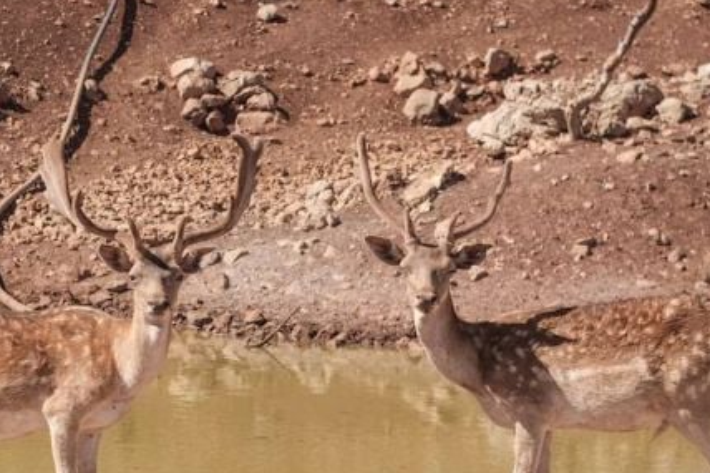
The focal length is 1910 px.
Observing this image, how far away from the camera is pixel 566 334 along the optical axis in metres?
13.1

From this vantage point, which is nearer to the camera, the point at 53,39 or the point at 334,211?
the point at 334,211

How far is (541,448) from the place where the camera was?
13.1 meters

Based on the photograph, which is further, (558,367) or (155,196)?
(155,196)

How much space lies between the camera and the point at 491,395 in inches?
523

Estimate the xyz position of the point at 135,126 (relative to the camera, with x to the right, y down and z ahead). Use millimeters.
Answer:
(-3445, -1716, 29909)

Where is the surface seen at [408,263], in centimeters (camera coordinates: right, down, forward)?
(38, 19, 1342)

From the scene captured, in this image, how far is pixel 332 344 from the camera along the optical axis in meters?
22.8

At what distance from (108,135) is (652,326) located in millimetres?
18032

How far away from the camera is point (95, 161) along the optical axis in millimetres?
29045

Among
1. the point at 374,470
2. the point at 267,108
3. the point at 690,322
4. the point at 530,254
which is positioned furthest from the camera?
the point at 267,108

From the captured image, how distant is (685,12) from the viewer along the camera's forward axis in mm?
33193

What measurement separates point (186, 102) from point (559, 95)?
5.90 meters

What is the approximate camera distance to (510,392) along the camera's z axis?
1312cm

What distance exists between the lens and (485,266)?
80.4 feet

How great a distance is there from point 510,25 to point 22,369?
21.1 metres

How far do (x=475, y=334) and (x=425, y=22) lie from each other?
65.3 feet

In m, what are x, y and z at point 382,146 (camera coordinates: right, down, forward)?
(0.41, -1.34, 28.59)

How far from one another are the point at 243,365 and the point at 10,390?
935 cm

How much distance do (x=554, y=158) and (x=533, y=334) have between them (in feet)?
44.5

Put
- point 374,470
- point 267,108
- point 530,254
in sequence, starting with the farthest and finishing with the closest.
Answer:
point 267,108
point 530,254
point 374,470

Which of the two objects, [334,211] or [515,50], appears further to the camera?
[515,50]

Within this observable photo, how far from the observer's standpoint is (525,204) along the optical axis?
83.7 feet
